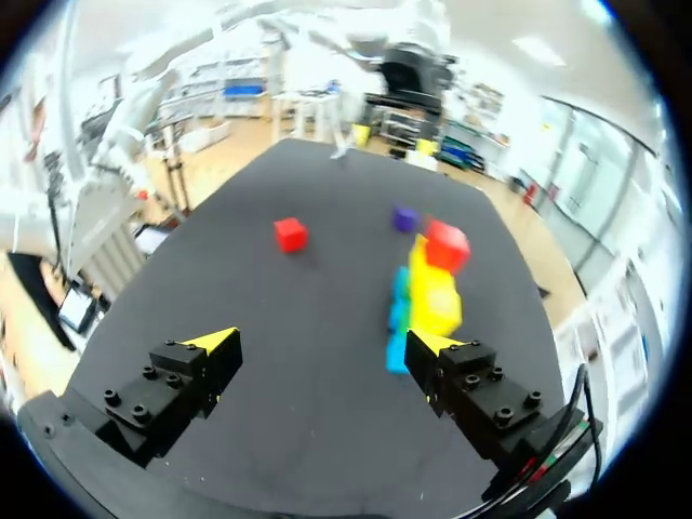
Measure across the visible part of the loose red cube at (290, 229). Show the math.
Physical span ~ 4.6 cm
Endpoints: (289, 217), (293, 251)
Apparent span = sqrt((293 - 289)**2 + (251 - 217)**2) = 34 px
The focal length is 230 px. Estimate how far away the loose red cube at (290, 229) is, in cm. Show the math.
Depth = focal length * physical span / apparent span = 230 * 4.6 / 34 = 31.1 cm
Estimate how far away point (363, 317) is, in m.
0.247
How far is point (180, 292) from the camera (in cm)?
22.6
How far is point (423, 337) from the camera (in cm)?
9.2
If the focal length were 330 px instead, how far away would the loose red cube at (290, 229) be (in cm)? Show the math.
Depth = focal length * physical span / apparent span = 330 * 4.6 / 34 = 44.6 cm
